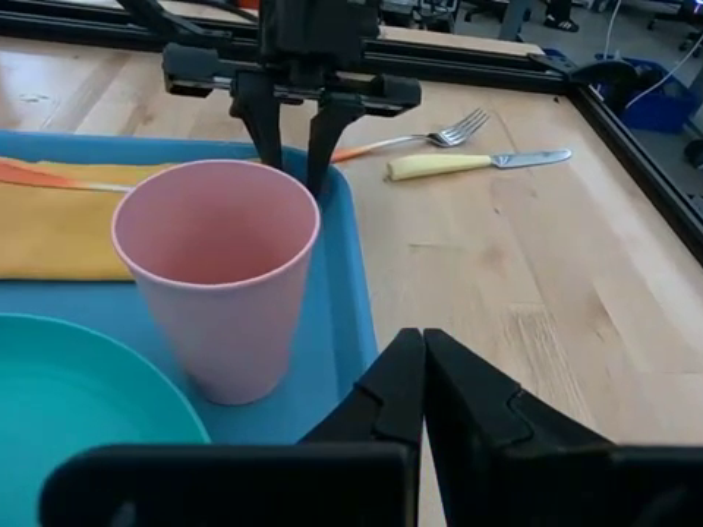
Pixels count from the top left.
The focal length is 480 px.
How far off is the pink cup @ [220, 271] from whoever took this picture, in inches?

It's about 10.2 in away.

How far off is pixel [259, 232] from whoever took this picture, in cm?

24.4 cm, roughly.

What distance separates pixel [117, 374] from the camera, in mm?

243 mm from the camera.

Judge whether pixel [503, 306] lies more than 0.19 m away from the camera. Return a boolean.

true

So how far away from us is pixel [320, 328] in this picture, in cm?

The camera is 29.9 cm from pixel [320, 328].

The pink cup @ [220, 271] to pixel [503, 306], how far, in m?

I'd say 0.195 m.

